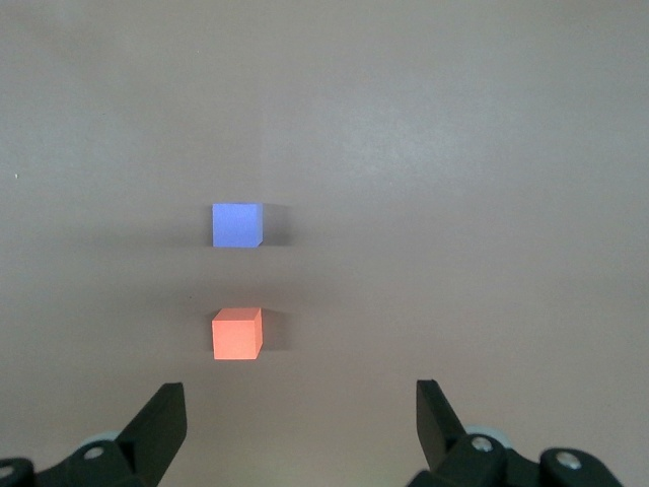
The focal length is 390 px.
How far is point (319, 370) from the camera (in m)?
0.644
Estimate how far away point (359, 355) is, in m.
0.640
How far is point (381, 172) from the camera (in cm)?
59.1
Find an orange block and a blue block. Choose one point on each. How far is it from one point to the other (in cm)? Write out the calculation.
Orange block: pixel (237, 337), depth ≈ 57.1 cm
Blue block: pixel (237, 222), depth ≈ 54.2 cm
Offset in the image plane ≈ 16.5 cm
Depth offset = 57.1 - 54.2 = 2.9 cm
Straight-line distance = sqrt(offset in the image plane^2 + depth offset^2) = sqrt(16.5^2 + 2.9^2) = 16.8 cm
